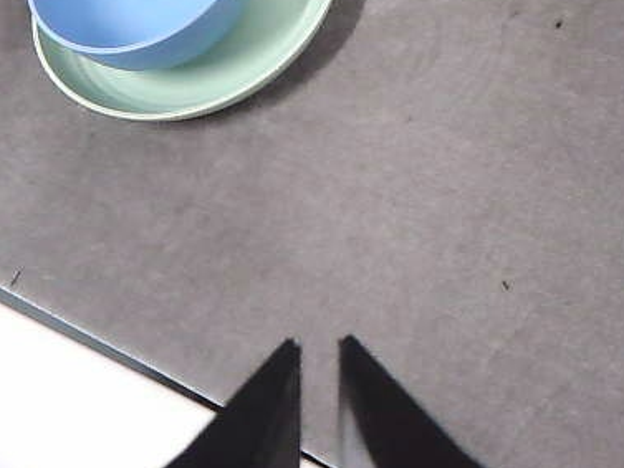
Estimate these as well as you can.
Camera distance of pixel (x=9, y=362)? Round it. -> approx. 40cm
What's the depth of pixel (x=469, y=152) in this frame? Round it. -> approx. 38cm
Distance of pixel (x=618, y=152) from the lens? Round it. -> approx. 36cm
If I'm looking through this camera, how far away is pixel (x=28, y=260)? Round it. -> approx. 43cm
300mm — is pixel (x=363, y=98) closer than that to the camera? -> nope
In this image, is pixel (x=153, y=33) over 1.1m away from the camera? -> nope
